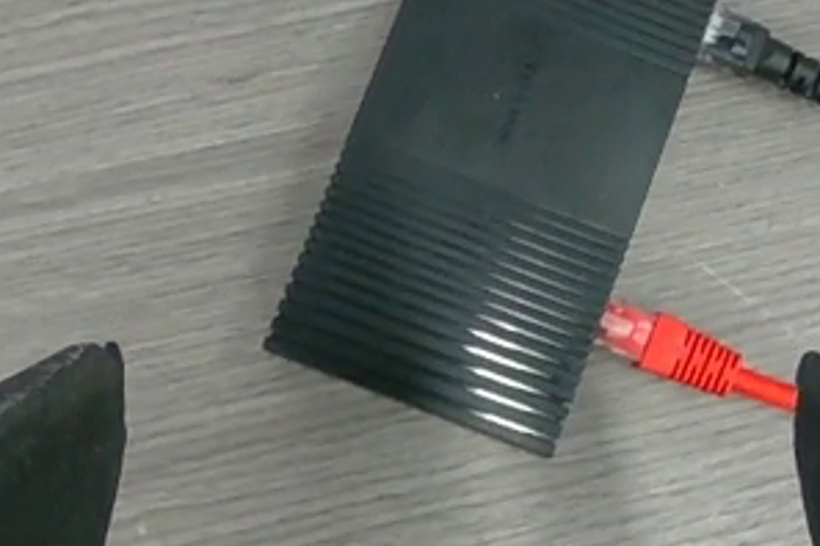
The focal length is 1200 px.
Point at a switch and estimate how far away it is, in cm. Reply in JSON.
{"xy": [514, 114], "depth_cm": 25.9}
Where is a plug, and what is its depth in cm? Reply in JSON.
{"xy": [666, 354], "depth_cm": 26.3}
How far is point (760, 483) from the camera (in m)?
0.277
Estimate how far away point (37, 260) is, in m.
0.274
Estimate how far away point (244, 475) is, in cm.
27.0
